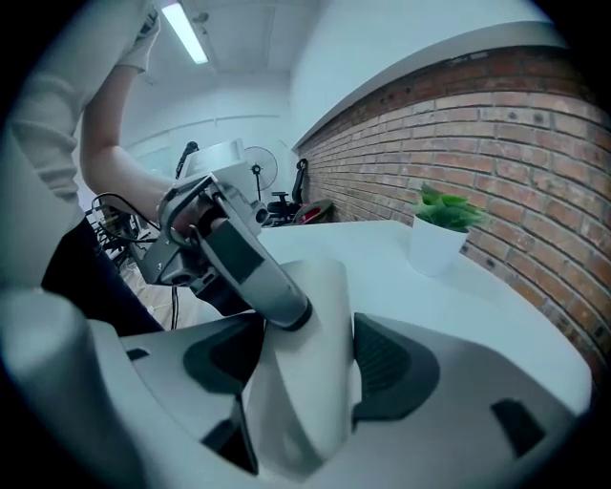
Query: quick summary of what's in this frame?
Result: A gripper holds a pale rounded object at a white table while a person to the left works another handheld device against it, with a potted plant and a wall behind.
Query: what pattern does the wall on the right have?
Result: reddish-brown brickwork
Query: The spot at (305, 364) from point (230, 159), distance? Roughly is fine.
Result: approximately 16 cm
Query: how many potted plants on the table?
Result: just one
